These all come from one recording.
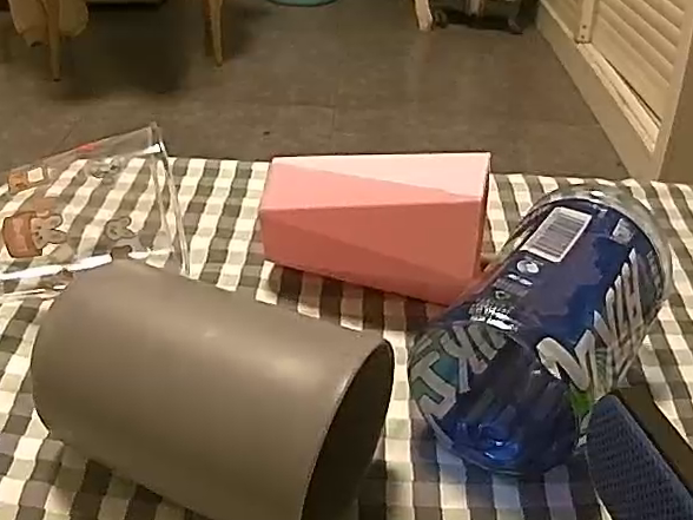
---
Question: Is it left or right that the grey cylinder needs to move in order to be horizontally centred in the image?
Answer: Right.

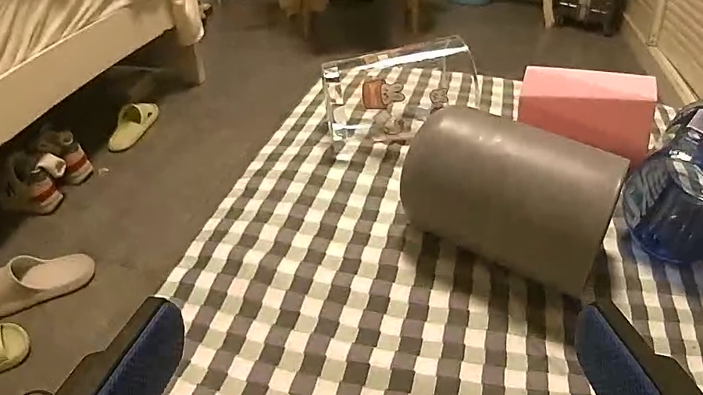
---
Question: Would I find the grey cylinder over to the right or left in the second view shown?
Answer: Right.

